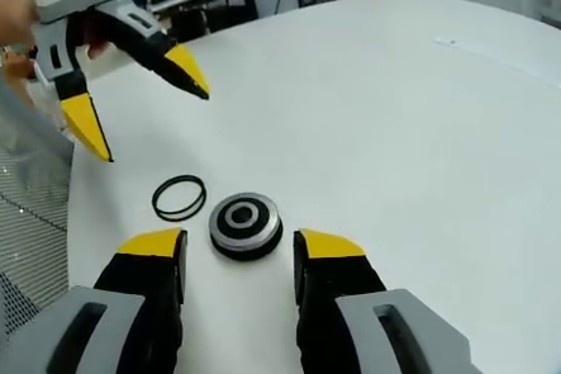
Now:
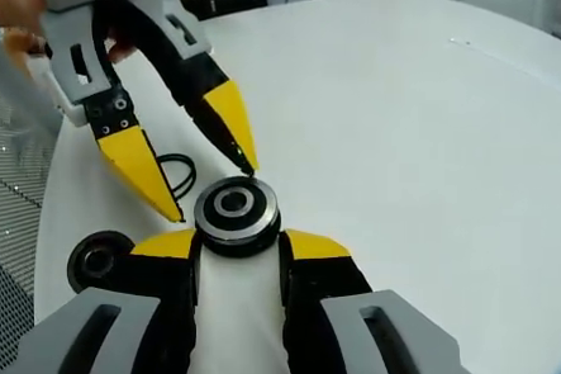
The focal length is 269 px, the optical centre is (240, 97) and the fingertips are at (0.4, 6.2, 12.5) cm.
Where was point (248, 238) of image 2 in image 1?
[254, 245]
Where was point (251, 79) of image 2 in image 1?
[247, 95]
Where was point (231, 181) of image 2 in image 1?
[238, 197]
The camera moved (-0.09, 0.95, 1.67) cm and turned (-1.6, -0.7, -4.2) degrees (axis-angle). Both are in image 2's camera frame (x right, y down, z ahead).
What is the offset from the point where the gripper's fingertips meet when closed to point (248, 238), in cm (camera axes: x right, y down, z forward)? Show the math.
Same point in image 1: (254, 245)
Lens distortion: too large to triangulate
Depth by eye ≈ 10.7 cm
Right of the camera ≈ 0.4 cm
Down from the camera ≈ 6.2 cm
From the fingertips = (right, down, depth) − fingertips = (0.4, 6.2, 10.7) − (0.4, 6.2, 12.5) = (0.0, 0.0, -1.8) cm
Between the fingers? yes
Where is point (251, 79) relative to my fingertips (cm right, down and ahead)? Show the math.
Same point in image 1: (247, 95)
Lens distortion: small
Corrected for the turn = (247, 95) rotated by (1.6, 0.7, 4.2) degrees = (251, 88)
Disparity in y = 88 − 79 = 9 px, too small to triangulate
Depth by eye ≈ 28.6 cm
Right of the camera = (x − centre x) × depth / focal length = (251 − 240) × 28.6 / 269 = 1.2 cm
Down from the camera = (y − centre y) × depth / focal length = (79 − 97) × 28.6 / 269 = -1.9 cm
From the fingertips = (right, down, depth) − fingertips = (1.2, -1.9, 28.6) − (0.4, 6.2, 12.5) = (0.8, -8.1, 16.1) cm
Between the fingers? no
